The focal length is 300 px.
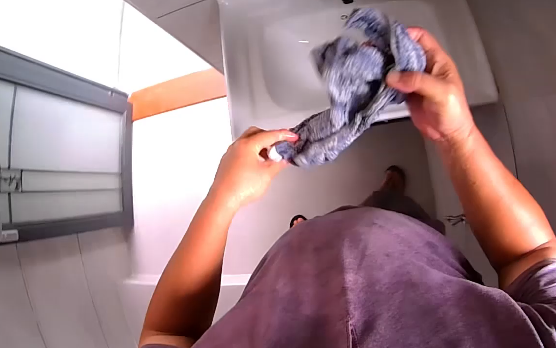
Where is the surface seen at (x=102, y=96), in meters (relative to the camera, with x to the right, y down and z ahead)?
(-0.934, -0.392, 1.357)

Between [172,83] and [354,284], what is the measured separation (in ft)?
5.591

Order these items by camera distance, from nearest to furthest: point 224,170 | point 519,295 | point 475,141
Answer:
point 519,295, point 475,141, point 224,170

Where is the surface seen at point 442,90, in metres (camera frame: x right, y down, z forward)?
(0.168, -0.084, 0.267)

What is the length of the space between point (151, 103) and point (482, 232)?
175.3 centimetres

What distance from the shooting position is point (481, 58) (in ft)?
1.738

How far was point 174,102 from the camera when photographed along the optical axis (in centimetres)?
169.4

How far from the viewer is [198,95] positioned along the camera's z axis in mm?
1709

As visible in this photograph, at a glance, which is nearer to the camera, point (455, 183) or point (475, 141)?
point (475, 141)

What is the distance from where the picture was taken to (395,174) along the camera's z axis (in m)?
1.268

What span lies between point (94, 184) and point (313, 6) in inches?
50.63

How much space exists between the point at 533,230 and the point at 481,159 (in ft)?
0.399

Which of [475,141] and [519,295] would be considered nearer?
[519,295]

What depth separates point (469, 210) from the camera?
1.084ft

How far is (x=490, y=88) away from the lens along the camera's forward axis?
1.734 feet

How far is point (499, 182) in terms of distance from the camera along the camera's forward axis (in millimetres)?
291

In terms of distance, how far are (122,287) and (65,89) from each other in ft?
3.634

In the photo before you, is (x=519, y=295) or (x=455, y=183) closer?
(x=519, y=295)

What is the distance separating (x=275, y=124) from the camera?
2.165 feet

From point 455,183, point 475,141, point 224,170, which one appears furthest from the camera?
point 224,170

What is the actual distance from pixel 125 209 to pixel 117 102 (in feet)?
1.971

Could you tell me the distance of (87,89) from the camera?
4.109ft

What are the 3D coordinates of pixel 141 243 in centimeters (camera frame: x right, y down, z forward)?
(-81.8, 42.0, 163.3)
